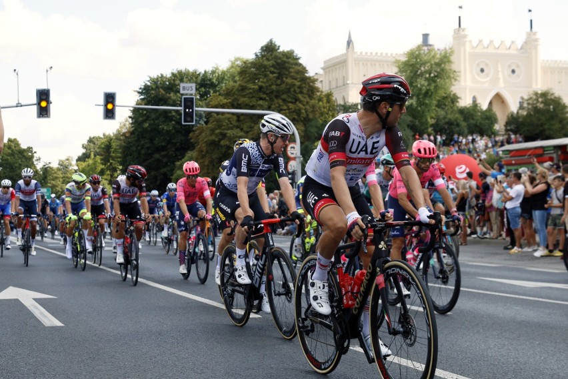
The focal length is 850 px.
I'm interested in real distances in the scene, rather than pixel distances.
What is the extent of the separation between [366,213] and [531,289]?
6.74 m

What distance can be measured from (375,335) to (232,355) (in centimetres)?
201

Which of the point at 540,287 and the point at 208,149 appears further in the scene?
the point at 208,149

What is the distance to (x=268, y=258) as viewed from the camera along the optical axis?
8.08m

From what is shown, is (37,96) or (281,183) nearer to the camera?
(281,183)

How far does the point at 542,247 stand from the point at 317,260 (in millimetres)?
13984

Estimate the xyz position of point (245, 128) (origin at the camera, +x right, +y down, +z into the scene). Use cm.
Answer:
(-279, -436, 6072)

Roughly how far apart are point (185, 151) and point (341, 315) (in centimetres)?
6915

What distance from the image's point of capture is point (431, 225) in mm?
5508

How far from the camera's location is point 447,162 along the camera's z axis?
28.3 metres

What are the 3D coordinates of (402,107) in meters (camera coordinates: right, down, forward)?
(0.85, -0.58, 6.07)

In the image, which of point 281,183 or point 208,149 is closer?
point 281,183

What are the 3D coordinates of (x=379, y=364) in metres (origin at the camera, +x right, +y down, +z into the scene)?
(0.62, 1.14, 5.54)

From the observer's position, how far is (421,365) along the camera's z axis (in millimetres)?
5039

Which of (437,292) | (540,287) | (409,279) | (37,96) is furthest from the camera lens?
(37,96)

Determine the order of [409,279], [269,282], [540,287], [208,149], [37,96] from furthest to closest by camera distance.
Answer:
1. [208,149]
2. [37,96]
3. [540,287]
4. [269,282]
5. [409,279]

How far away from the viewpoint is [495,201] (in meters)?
23.0

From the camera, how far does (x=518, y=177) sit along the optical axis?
20328mm

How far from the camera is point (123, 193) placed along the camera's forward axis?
15133 millimetres

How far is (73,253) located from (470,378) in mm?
13090

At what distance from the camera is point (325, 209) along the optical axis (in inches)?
250

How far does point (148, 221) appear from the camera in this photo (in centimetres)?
1447

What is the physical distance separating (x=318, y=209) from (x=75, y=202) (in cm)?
1293
